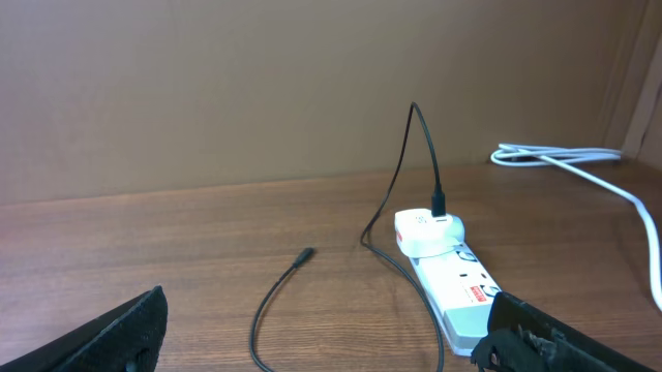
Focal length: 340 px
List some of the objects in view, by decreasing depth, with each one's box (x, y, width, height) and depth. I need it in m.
white power cord: [490, 144, 172, 167]; 0.594 m
white power strip: [395, 209, 106, 148]; 0.302 m

